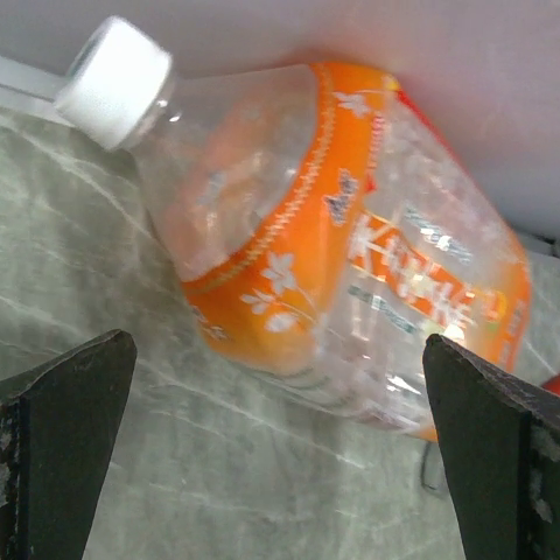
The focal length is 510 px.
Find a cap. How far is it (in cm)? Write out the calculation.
Position in the image: (121, 67)
Endpoints: (79, 129), (147, 36)
Span in pixels = sqrt((147 - 79)**2 + (129 - 36)**2) = 115 px
True span ~ 2.9 cm
Depth = focal length * true span / span in pixels = 510 * 2.9 / 115 = 12.9 cm
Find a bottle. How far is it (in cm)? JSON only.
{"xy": [341, 244], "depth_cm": 14.8}
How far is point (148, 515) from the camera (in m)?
0.19
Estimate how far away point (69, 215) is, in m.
0.17
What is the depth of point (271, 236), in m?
0.13
